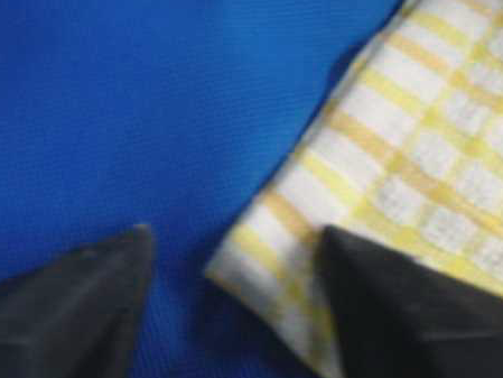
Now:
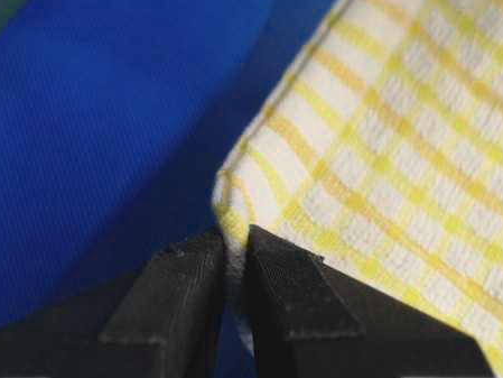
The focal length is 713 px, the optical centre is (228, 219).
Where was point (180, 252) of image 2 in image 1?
on the gripper
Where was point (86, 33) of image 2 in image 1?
out of view
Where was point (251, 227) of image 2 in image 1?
moved
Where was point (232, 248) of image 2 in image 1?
moved
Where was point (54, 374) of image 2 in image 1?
on the gripper
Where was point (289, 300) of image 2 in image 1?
on the gripper
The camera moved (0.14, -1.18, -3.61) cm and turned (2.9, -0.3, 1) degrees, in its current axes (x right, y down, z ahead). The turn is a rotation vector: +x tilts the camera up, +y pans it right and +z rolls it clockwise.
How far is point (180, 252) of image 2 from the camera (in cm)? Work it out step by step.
Same point in image 1: it moves with the camera, so can't triangulate
Depth by eye ≈ 13.6 cm
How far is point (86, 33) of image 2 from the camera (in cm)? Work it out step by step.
Same point in image 1: out of view, so can't triangulate
Depth by eye ≈ 22.9 cm
